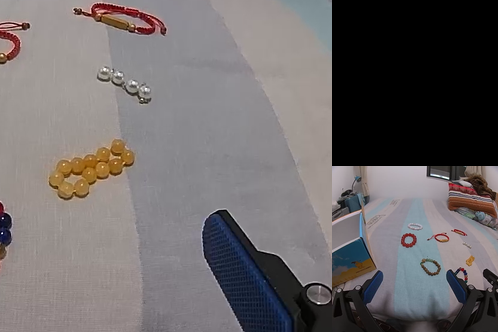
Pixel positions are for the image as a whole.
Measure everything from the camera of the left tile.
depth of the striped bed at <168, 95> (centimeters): 31.0
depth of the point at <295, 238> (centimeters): 25.1
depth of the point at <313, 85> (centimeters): 38.3
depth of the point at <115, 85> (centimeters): 30.0
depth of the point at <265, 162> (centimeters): 28.9
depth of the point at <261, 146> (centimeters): 29.9
